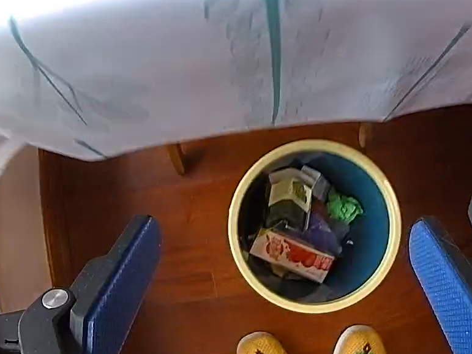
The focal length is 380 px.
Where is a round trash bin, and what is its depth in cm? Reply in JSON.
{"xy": [365, 259], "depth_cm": 55.7}
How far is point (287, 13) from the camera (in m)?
0.128
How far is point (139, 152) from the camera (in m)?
0.730
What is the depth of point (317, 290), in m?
0.578
